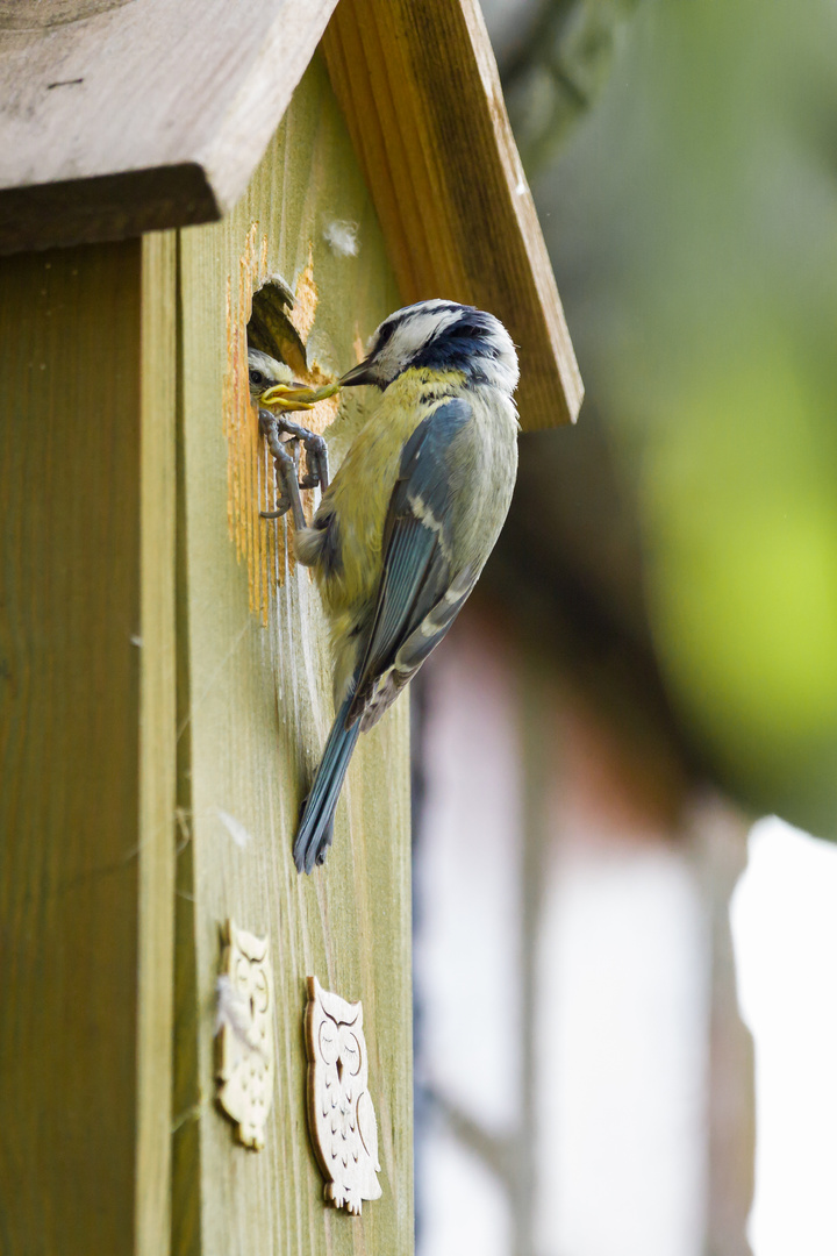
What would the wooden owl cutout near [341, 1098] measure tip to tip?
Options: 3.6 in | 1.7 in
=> 1.7 in
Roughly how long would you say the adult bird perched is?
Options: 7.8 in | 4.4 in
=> 4.4 in
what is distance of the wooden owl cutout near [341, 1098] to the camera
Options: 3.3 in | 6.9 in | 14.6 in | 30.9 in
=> 14.6 in
